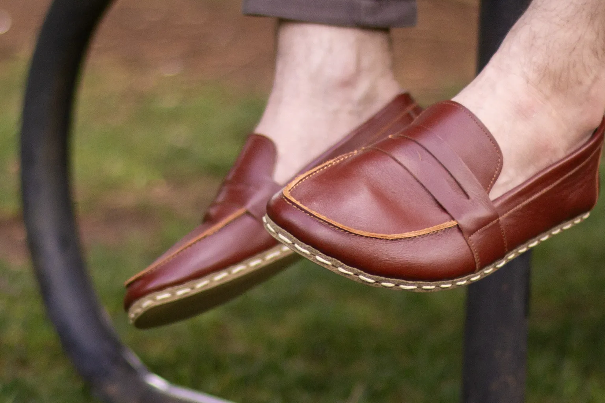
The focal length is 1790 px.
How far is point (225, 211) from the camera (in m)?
1.49
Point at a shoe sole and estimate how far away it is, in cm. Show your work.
Location: (402, 283)
Edges: (274, 238), (589, 214)
Apparent span = sqrt((589 - 274)**2 + (238 - 214)**2) = 316 px
True span ~ 23.4 cm
Distance from the camera = focal length * true span / apparent span = 1790 * 23.4 / 316 = 132.6 cm
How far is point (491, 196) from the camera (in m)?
1.36
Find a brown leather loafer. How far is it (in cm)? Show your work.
Location: (429, 205)
Edges: (265, 226), (596, 183)
Apparent span = sqrt((596 - 265)**2 + (226 - 183)**2) = 334 px
True span ~ 25.0 cm
Distance from the camera = focal length * true span / apparent span = 1790 * 25.0 / 334 = 134.0 cm
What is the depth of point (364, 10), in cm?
148.5
